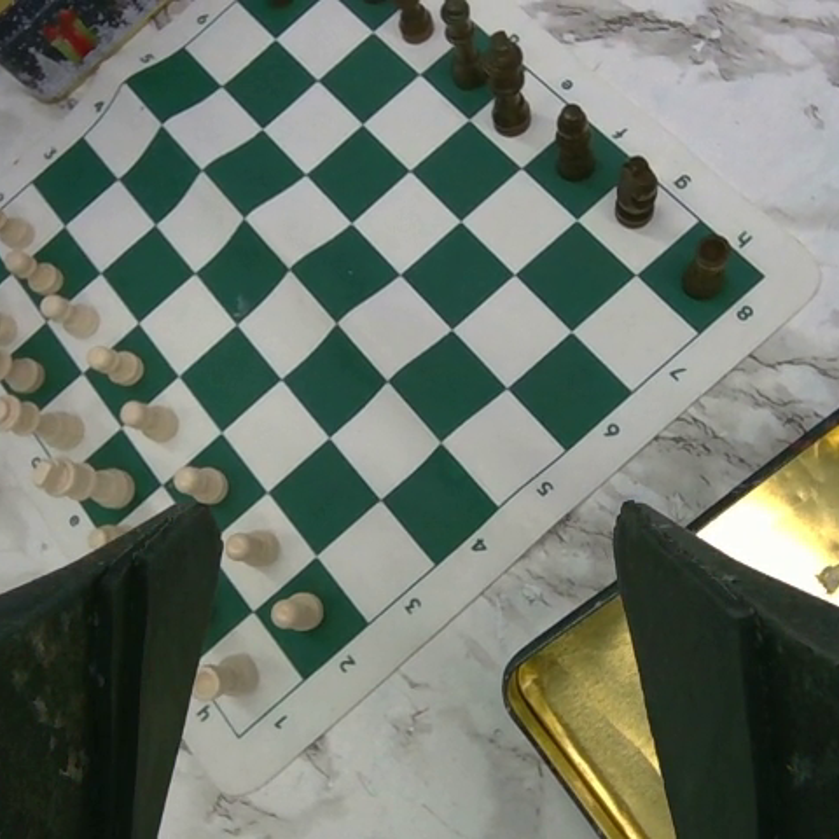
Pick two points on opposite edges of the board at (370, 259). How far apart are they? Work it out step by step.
Actual span ≈ 33.0 cm
Opposite edges: (57, 540), (582, 70)
Span in the image = √((582 - 57)² + (540 - 70)²) = 705 px
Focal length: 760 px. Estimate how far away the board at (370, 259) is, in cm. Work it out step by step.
Distance = focal length × actual span / span in the image = 760 × 33.0 / 705 = 35.6 cm
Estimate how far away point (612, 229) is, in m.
0.334
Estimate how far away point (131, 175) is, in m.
0.389
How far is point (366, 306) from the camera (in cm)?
34.8
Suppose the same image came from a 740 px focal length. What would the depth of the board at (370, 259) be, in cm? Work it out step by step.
Distance = focal length × actual span / span in the image = 740 × 33.0 / 705 = 34.6 cm
